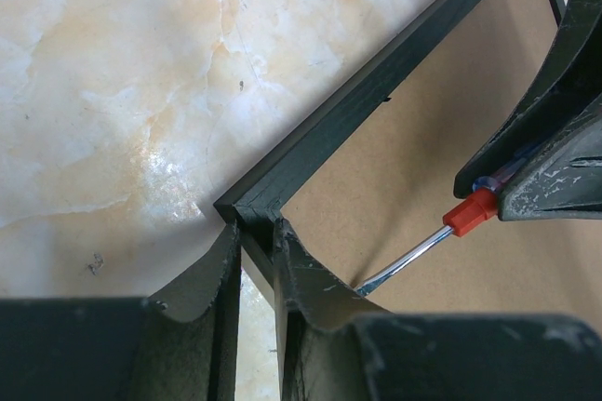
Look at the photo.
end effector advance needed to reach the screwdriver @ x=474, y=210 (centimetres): 2.1
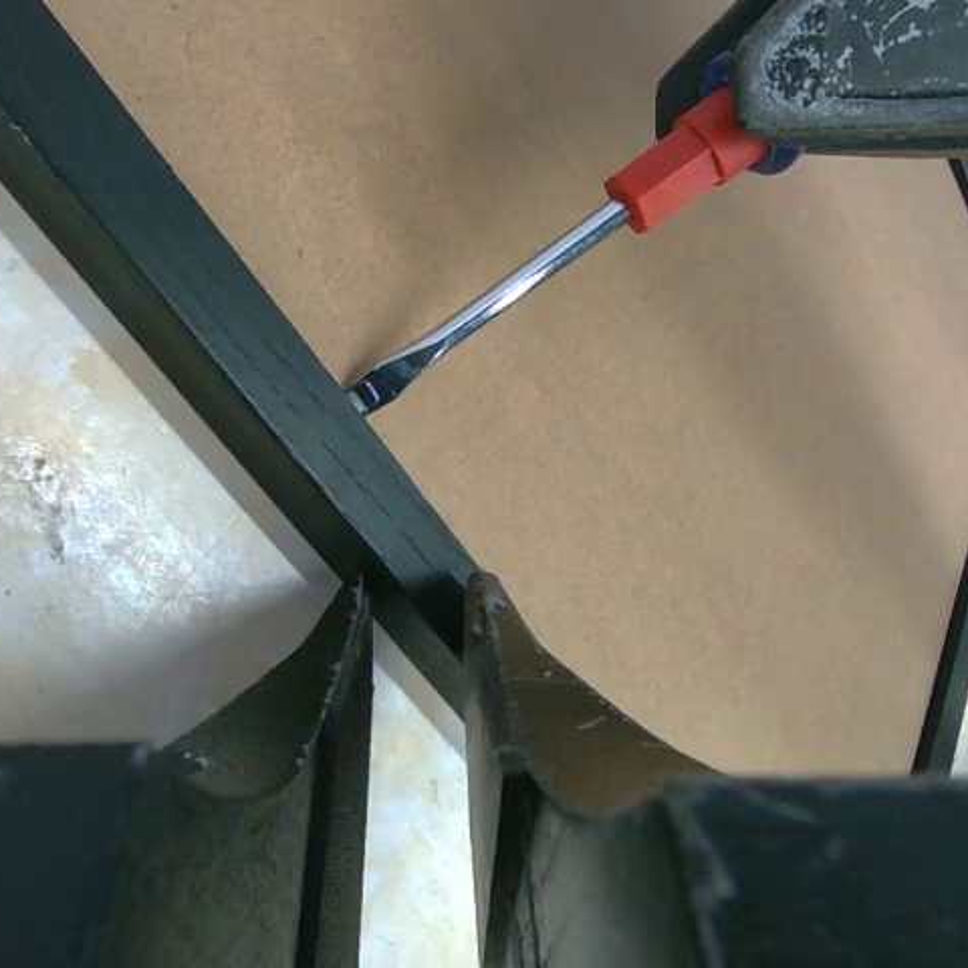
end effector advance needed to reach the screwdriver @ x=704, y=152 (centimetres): 4.6
